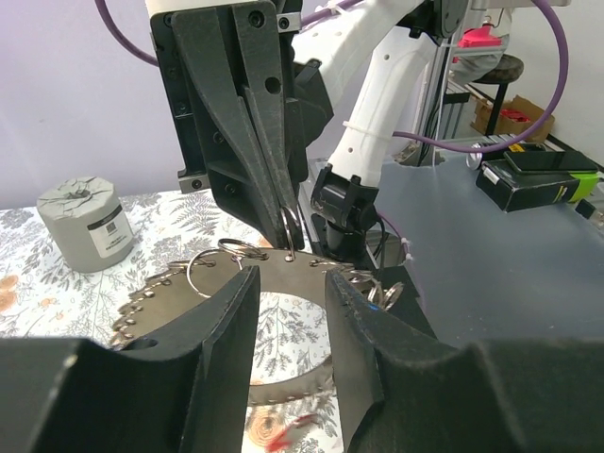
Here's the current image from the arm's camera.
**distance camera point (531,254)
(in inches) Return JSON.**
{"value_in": 24}

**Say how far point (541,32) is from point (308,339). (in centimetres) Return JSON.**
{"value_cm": 280}

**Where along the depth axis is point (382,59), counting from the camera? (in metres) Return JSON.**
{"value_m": 0.45}

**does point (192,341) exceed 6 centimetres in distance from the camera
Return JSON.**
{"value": true}

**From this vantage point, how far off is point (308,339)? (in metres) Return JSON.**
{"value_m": 0.48}

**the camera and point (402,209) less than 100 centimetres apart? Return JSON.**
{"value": true}

